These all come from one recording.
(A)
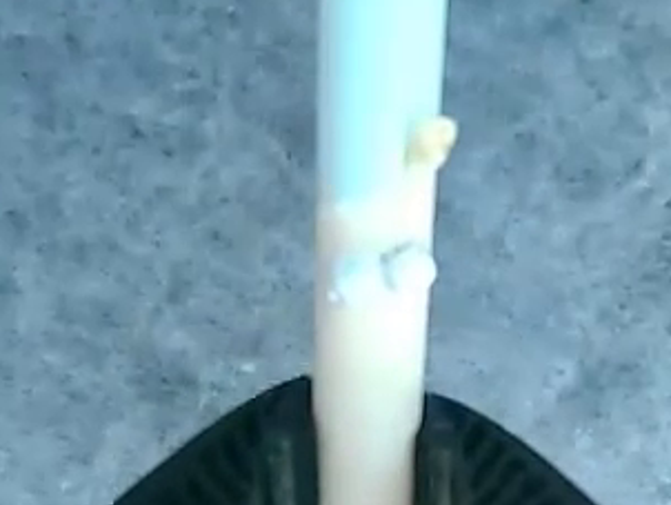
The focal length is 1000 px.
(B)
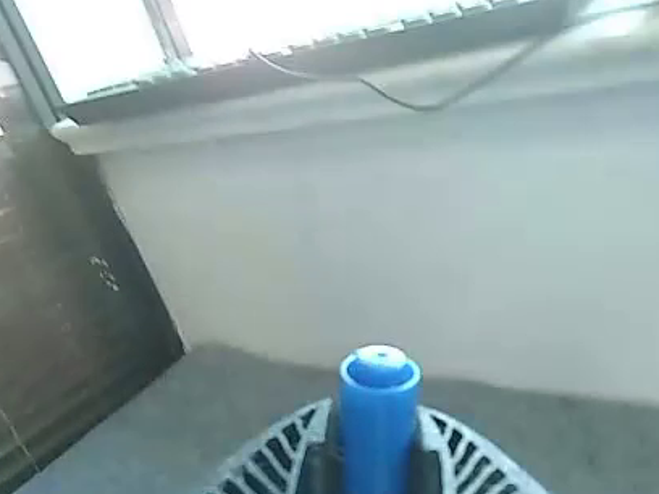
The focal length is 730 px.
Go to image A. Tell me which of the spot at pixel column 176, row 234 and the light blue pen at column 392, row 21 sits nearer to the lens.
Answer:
The light blue pen at column 392, row 21.
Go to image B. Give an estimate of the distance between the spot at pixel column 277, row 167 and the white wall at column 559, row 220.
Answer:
24.6 cm.
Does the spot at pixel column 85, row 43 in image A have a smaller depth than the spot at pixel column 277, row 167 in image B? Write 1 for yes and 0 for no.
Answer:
1
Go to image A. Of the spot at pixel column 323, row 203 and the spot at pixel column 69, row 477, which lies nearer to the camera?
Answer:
The spot at pixel column 323, row 203.
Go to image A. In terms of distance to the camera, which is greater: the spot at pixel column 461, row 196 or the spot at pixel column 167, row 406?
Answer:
The spot at pixel column 167, row 406.
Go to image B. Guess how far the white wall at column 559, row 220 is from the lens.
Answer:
48.5 cm.
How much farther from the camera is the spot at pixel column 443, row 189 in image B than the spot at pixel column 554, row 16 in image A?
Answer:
39.1 cm.
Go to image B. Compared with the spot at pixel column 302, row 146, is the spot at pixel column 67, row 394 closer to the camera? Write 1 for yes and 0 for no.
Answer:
0
